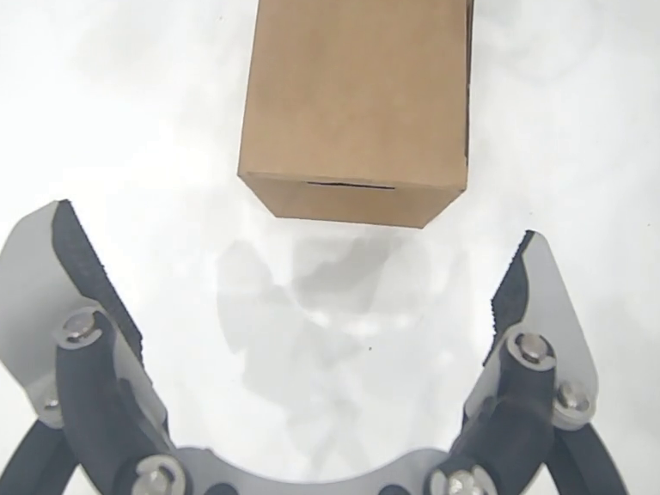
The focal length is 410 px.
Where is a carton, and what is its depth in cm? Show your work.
Pixel: (357, 96)
Endpoints: (250, 64), (469, 81)
Span in the image = sqrt((469 - 250)**2 + (81 - 64)**2) = 220 px
Physical span ~ 8.1 cm
Depth = focal length * physical span / span in the image = 410 * 8.1 / 220 = 15.1 cm
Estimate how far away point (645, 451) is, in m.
0.190
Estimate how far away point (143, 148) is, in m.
0.237
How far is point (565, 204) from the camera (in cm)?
21.7
